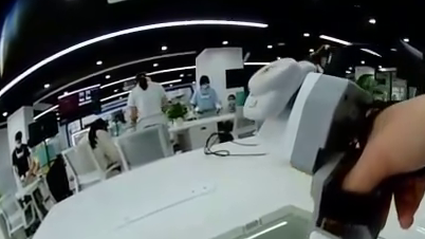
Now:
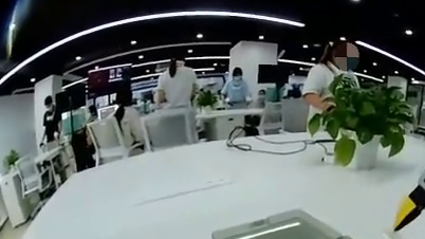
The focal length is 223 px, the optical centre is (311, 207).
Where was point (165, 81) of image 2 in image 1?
[135, 98]
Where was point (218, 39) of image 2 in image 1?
[182, 49]
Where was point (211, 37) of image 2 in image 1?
[176, 48]
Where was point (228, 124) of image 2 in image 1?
[201, 133]
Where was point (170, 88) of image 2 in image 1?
[141, 104]
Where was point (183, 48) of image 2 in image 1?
[148, 62]
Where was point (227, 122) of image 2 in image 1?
[200, 131]
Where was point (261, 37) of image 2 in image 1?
[225, 42]
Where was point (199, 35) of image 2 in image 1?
[163, 47]
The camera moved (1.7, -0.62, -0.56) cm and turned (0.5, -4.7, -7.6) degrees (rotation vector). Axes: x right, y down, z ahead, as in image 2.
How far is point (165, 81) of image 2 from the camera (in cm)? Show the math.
Match in image 1: (135, 98)
Lens distortion: too large to triangulate
Depth ≈ 155.2 cm
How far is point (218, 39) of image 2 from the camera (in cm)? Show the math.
Match in image 1: (182, 49)
Lens distortion: too large to triangulate
Depth ≈ 400.5 cm
